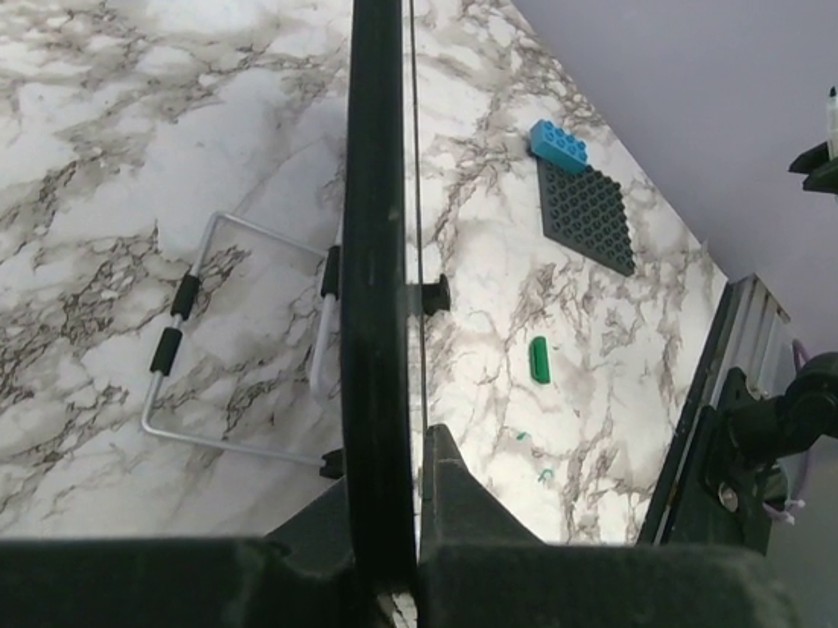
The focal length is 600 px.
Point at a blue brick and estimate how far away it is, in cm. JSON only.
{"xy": [551, 142], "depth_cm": 61.1}
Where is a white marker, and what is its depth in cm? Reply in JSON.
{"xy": [835, 105], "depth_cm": 36.0}
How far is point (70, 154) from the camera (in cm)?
34.1
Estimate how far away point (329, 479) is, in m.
0.363
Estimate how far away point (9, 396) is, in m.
0.281
